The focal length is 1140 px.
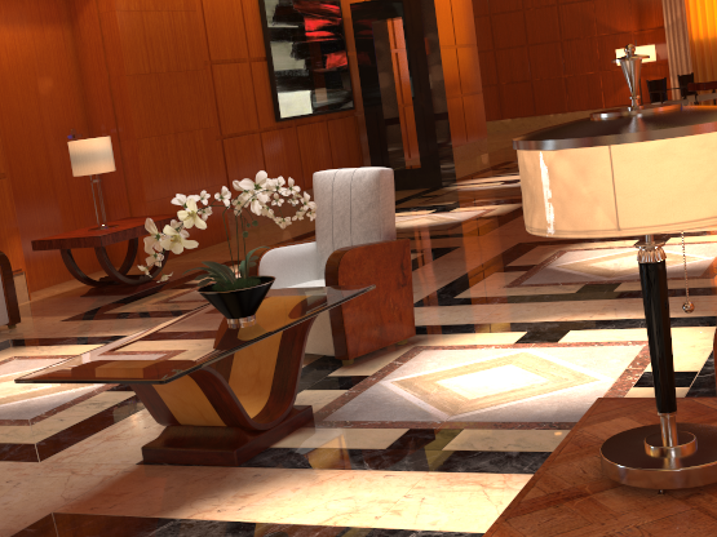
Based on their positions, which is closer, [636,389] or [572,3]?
[636,389]

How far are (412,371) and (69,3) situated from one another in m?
6.64

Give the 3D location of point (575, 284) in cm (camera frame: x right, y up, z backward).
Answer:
(137, -10, -720)

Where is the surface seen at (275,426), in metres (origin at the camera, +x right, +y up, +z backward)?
(-0.34, -0.65, -4.78)

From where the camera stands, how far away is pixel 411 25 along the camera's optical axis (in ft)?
47.5

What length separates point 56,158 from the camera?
1054 cm

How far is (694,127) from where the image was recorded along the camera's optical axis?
184 cm

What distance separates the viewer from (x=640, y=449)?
215 centimetres

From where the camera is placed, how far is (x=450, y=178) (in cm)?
1498

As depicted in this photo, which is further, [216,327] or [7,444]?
[7,444]

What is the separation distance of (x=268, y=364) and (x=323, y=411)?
1.12 feet

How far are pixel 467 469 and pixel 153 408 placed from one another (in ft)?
4.61

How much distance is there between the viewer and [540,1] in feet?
83.2

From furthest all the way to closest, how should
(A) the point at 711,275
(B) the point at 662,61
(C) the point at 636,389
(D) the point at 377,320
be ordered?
1. (B) the point at 662,61
2. (A) the point at 711,275
3. (D) the point at 377,320
4. (C) the point at 636,389

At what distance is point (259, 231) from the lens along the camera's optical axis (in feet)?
41.0

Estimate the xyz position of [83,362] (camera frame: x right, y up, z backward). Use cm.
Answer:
(-106, -36, -449)

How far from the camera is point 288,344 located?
5015mm

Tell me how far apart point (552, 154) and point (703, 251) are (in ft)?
20.2

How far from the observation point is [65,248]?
9058mm

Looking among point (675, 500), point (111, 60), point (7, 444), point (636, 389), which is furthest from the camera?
point (111, 60)

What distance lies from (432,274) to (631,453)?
6.17 m

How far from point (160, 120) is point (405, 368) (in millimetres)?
6124

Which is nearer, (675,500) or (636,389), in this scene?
(675,500)
